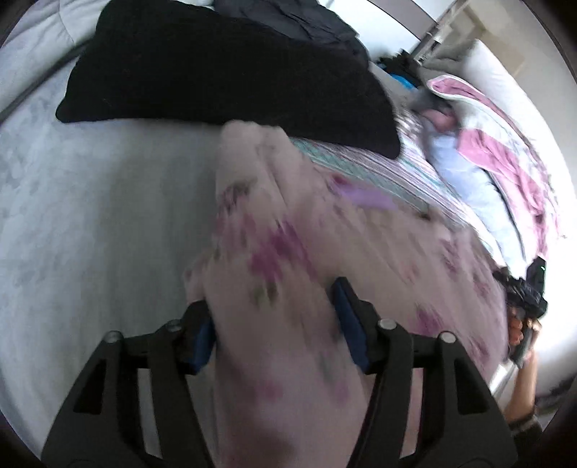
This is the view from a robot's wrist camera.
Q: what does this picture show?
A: A blurry close view of a crumpled pinkish-grey patterned cloth between dark gripper parts, with other fabrics lying around it.
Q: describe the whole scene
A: A soft pinkish-grey cloth with purple-pink patches is bunched up in the middle, with dark gripper parts at the bottom and right edge. Behind it lies a black piece of fabric, with a plain grey cover on the left. More fabrics, including a pink and white one, are piled toward the upper right, and the image is fairly blurry.
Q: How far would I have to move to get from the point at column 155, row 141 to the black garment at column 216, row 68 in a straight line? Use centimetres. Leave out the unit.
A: 11.7
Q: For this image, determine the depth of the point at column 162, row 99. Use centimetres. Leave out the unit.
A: 18.9
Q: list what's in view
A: A pinkish patterned cloth, a black folded fabric, a grey cover, some pink and white fabric, other cloth items and dark gripper parts.
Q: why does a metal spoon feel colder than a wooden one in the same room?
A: Metal conducts heat away from your hand faster than wood does.
